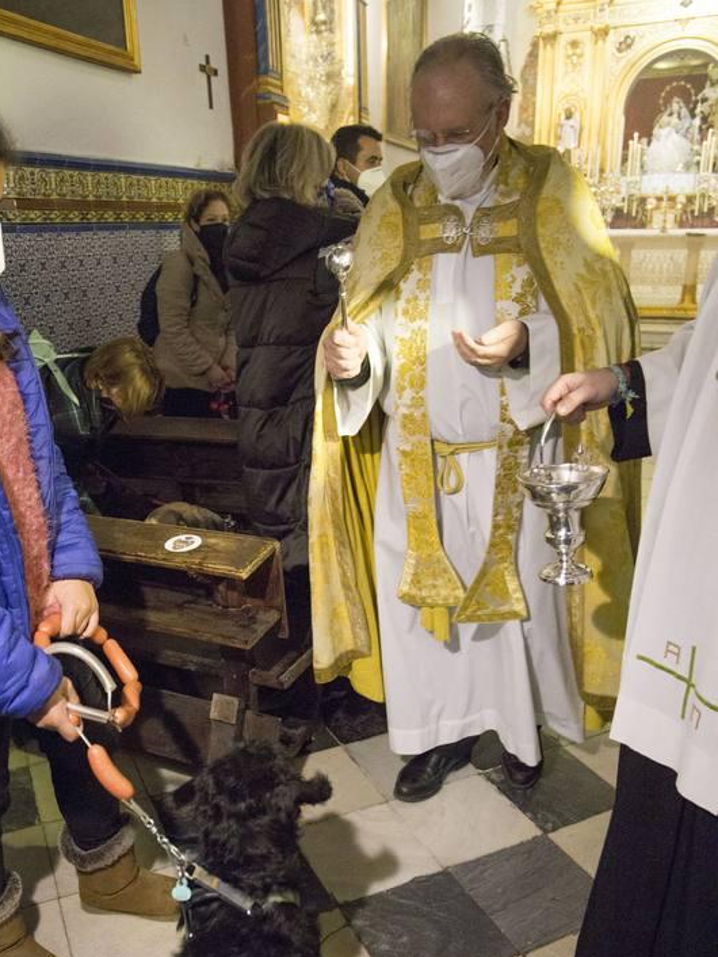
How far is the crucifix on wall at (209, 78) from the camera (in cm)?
510.2
